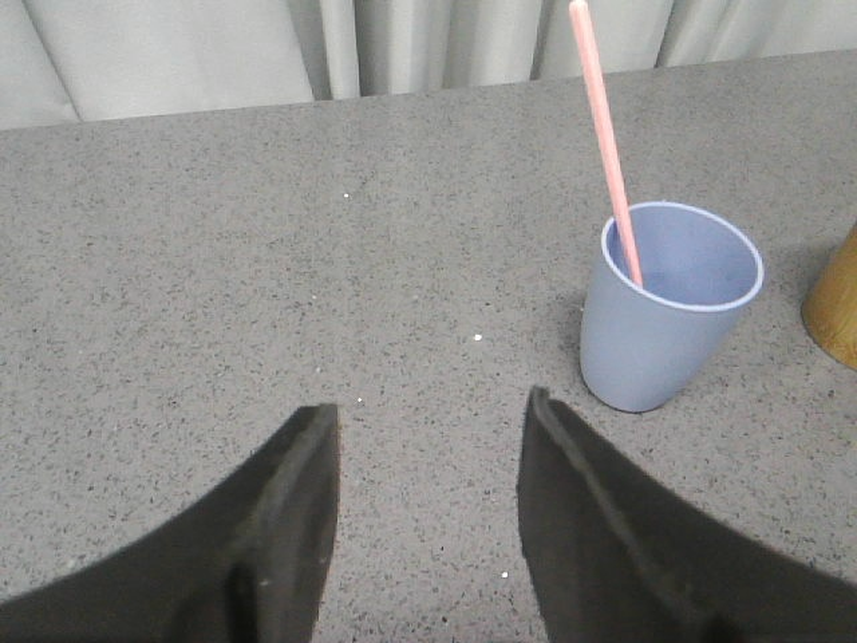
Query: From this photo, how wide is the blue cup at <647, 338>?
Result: About 72mm.
